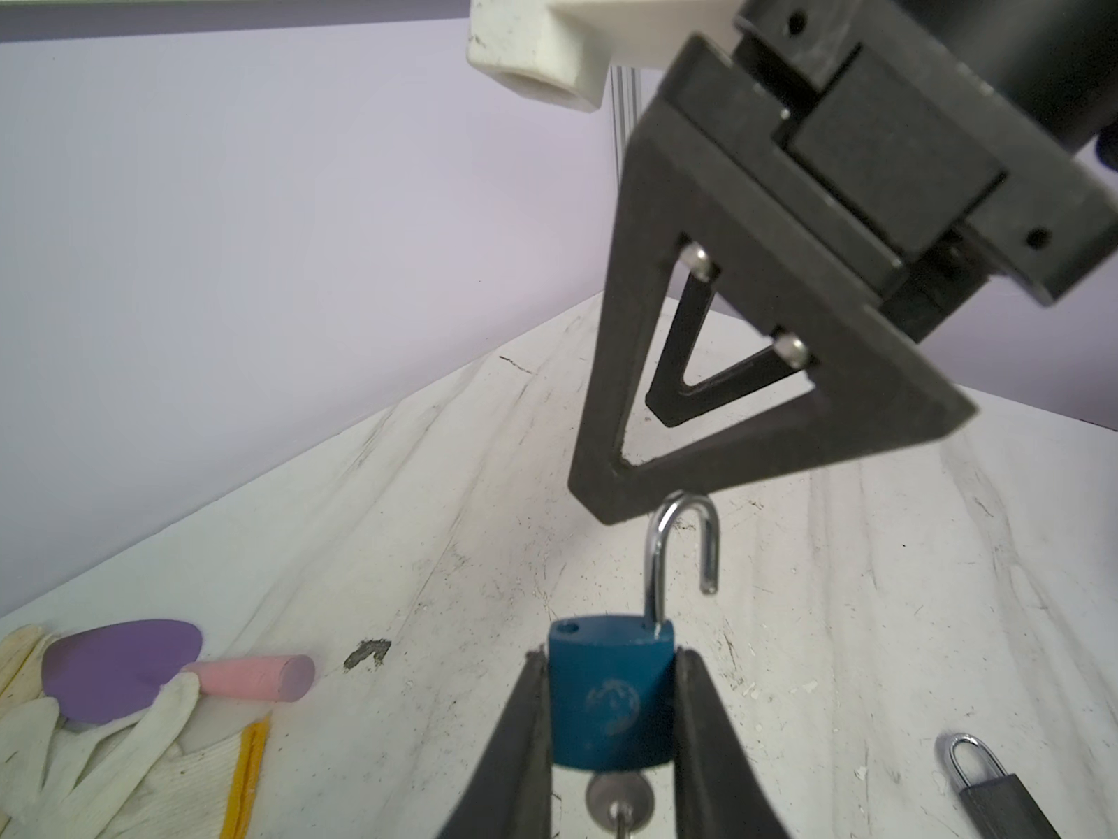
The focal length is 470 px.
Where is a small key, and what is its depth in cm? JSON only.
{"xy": [620, 796], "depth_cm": 8.6}
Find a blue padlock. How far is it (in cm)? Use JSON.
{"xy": [611, 712], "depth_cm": 8.5}
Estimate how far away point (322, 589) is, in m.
0.390
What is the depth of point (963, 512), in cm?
39.8
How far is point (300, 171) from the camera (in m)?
0.460
